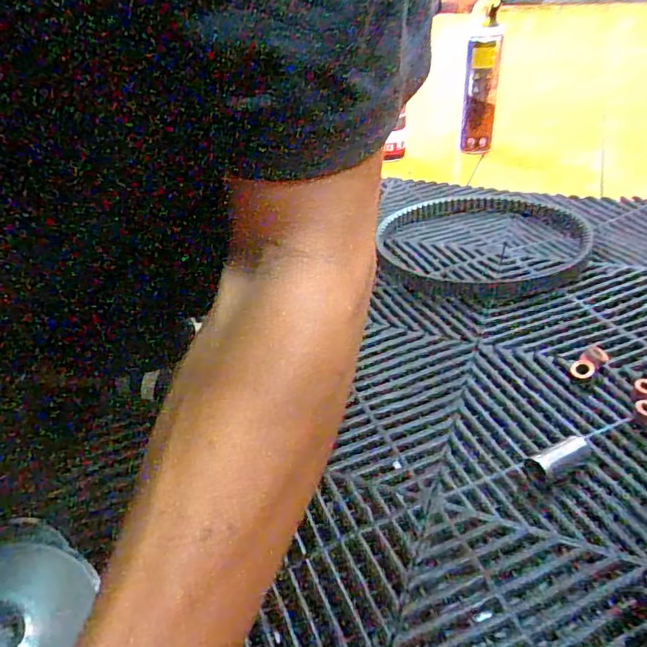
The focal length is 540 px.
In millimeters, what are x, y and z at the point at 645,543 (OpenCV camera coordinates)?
(217, 148, 364)

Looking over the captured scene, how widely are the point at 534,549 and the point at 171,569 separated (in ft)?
0.930

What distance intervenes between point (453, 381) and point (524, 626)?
223 millimetres

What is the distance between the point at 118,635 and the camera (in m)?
0.176

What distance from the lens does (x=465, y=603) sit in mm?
352

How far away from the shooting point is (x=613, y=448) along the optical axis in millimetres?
436

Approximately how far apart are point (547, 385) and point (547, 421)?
48 mm

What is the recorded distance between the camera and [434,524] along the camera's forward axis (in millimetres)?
394

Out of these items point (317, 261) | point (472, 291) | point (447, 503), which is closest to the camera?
point (317, 261)

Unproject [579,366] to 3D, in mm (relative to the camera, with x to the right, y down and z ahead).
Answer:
(243, 41, 513)

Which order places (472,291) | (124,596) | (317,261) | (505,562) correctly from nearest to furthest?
(124,596)
(317,261)
(505,562)
(472,291)

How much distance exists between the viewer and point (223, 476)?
195 millimetres

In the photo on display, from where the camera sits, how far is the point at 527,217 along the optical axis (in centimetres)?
79.1

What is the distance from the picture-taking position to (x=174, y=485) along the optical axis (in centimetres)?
19.3

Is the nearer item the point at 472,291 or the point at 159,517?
the point at 159,517

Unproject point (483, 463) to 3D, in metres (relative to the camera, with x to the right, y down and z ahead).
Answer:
(0.128, 0.112, 0.435)

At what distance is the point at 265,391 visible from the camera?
0.669 ft

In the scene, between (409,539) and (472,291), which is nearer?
(409,539)

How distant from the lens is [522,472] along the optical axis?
420 mm

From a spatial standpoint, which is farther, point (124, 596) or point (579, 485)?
point (579, 485)

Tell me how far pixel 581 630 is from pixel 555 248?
19.27 inches

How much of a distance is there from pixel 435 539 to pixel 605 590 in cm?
10.8

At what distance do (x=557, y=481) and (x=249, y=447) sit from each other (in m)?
0.296
